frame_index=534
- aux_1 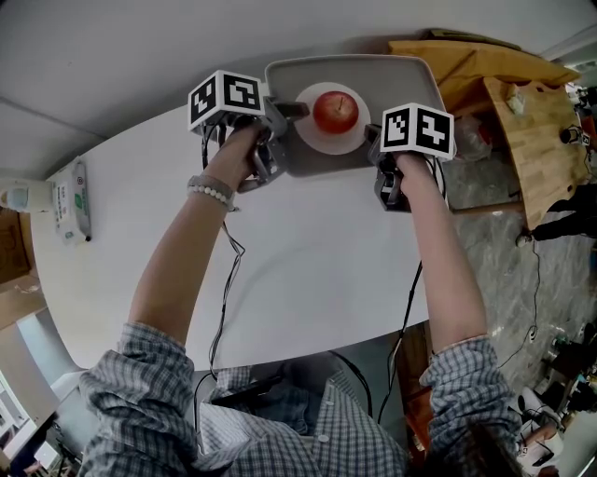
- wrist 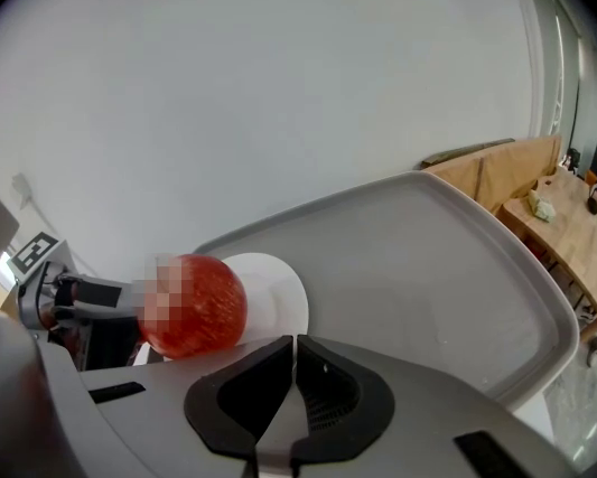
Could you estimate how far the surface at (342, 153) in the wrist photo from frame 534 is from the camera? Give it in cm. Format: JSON {"result_cm": 34.8}
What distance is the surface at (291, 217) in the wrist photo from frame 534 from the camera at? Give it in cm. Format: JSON {"result_cm": 25.2}
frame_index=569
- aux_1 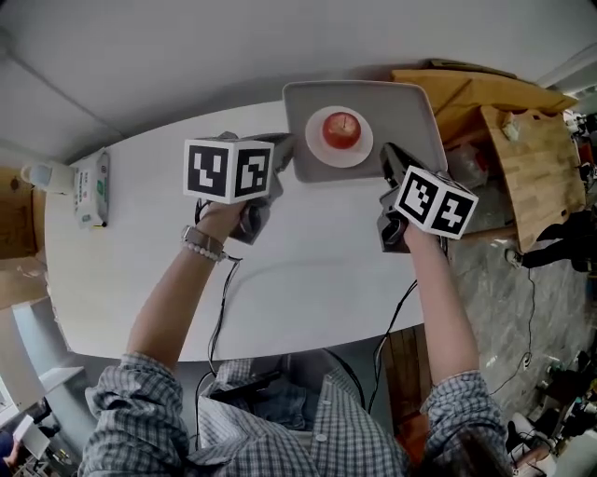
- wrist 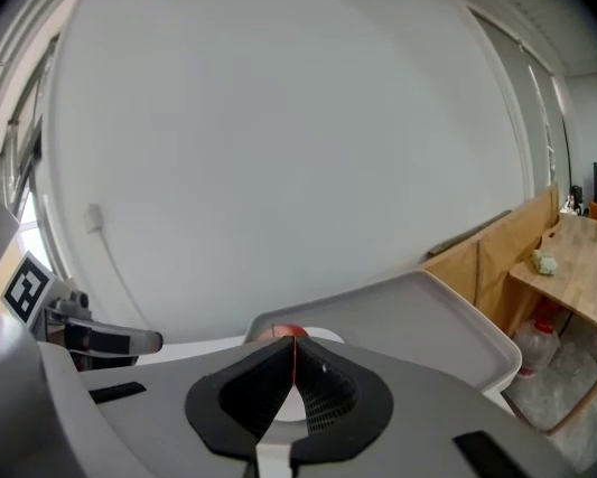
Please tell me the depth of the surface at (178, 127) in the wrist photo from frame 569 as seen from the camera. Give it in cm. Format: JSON {"result_cm": 36.3}
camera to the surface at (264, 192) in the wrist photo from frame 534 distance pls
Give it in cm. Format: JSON {"result_cm": 36.5}
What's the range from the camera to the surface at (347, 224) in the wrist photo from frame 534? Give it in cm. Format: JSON {"result_cm": 19.9}
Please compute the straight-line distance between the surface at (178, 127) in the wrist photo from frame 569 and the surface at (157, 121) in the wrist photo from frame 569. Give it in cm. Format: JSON {"result_cm": 8.5}
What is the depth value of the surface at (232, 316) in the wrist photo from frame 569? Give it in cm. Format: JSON {"result_cm": 49.3}
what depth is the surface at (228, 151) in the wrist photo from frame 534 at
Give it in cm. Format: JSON {"result_cm": 29.7}
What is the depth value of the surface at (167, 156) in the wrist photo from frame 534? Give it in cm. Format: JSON {"result_cm": 26.6}
